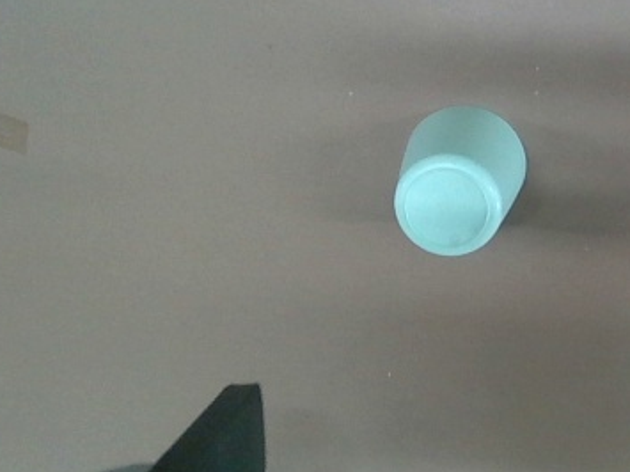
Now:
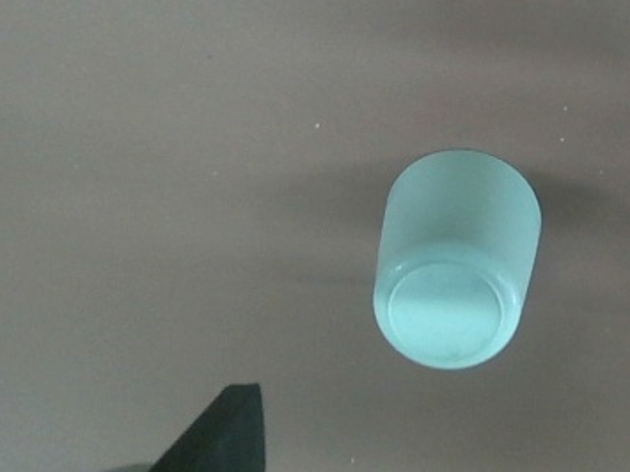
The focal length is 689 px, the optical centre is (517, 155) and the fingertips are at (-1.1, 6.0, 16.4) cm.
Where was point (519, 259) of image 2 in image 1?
[504, 175]
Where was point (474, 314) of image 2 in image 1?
[467, 208]
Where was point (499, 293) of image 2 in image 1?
[487, 196]
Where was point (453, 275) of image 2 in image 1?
[451, 177]
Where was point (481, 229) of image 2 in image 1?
[474, 149]
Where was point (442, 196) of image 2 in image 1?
[447, 131]
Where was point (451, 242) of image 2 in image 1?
[450, 154]
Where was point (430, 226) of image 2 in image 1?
[435, 146]
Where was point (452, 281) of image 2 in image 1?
[450, 182]
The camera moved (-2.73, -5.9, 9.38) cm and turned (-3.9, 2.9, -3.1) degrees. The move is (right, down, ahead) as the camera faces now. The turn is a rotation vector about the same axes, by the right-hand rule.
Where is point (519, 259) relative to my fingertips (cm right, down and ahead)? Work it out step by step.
Same point in image 1: (504, 175)
Lens distortion: small
With the camera's turn undone = (504, 175) rotated by (3.9, -2.9, 3.1) degrees = (469, 126)
Parallax in y = 126 − 259 = -133 px
Pixels from centre = 126 − 155 = -29 px
Depth = (focal length × move down − pixels from centre × move ahead) / parallax = (689 × (-5.9) − (-29) × 9.38) / (-133) = (-4065.1 − (-272.02)) / (-133) = -3793.08 / (-133) = 28.5 cm
Right of the camera = (x − centre x) × depth / focal length = (519 − 517) × 28.5 / 689 = 0.1 cm
Down from the camera = (y − centre y) × depth / focal length = (259 − 155) × 28.5 / 689 = 4.3 cm
From the fingertips = (right, down, depth) − fingertips = (0.1, 4.3, 28.5) − (-1.1, 6.0, 16.4) = (1.2, -1.7, 12.1) cm
Would closing now pinch that exact spot? no
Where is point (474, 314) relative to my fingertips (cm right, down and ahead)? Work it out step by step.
Same point in image 1: (467, 208)
Lens distortion: small
With the camera's turn undone = (467, 208) rotated by (3.9, -2.9, 3.1) degrees = (430, 157)
Parallax in y = 157 − 314 = -157 px
Pixels from centre = 157 − 155 = 2 px
Depth = (focal length × move down − pixels from centre × move ahead) / parallax = (689 × (-5.9) − 2 × 9.38) / (-157) = (-4065.1 − 18.76) / (-157) = -4083.86 / (-157) = 26.0 cm
Right of the camera = (x − centre x) × depth / focal length = (474 − 517) × 26.0 / 689 = -1.6 cm
Down from the camera = (y − centre y) × depth / focal length = (314 − 155) × 26.0 / 689 = 6.0 cm
From the fingertips = (right, down, depth) − fingertips = (-1.6, 6.0, 26.0) − (-1.1, 6.0, 16.4) = (-0.5, 0.0, 9.6) cm
Would closing now pinch that exact spot? no
